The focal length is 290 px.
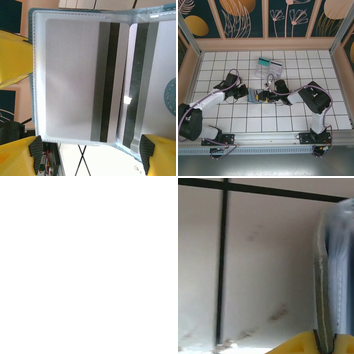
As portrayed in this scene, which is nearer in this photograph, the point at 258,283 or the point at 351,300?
the point at 351,300

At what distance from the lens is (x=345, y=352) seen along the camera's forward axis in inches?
3.03

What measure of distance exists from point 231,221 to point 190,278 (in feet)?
0.112

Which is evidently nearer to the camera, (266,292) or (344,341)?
(344,341)

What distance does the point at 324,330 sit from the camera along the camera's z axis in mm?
83

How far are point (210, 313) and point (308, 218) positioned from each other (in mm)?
75

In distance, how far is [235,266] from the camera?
6.26 inches

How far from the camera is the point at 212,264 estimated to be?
0.154 meters

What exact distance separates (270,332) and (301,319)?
0.069 feet

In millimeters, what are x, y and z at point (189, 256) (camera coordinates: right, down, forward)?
(-36, -5, 149)

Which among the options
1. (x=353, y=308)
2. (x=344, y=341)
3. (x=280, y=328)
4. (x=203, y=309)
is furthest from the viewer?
(x=280, y=328)

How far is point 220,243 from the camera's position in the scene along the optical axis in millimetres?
154

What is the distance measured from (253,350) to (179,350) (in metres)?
0.039

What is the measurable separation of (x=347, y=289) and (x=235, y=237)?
6.4 centimetres

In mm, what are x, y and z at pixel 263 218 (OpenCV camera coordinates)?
(-1, -26, 160)

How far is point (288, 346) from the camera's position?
0.083 meters

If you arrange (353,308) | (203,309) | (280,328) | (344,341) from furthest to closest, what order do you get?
1. (280,328)
2. (203,309)
3. (353,308)
4. (344,341)

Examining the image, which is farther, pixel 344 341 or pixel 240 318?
pixel 240 318

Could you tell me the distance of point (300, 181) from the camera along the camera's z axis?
6.45 inches

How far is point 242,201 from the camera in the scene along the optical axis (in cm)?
15.3

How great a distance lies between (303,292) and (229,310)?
4.5 cm

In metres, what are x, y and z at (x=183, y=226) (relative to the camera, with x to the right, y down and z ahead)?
(-0.038, -0.019, 0.145)

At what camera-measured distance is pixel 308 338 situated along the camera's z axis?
3.44 inches
